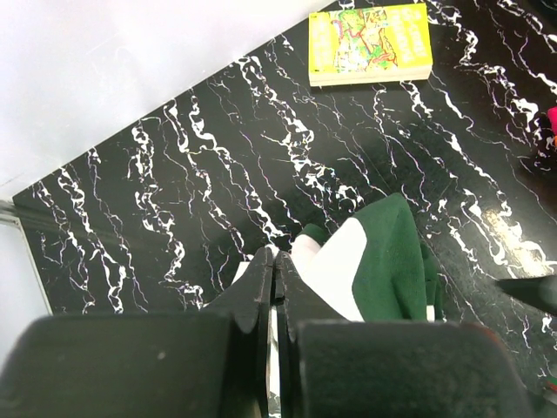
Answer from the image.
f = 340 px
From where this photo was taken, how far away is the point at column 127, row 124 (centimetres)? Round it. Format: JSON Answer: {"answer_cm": 63}
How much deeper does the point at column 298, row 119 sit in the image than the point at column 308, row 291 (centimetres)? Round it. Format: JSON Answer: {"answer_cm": 49}
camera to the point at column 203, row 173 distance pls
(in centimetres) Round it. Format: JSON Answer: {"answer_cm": 59}
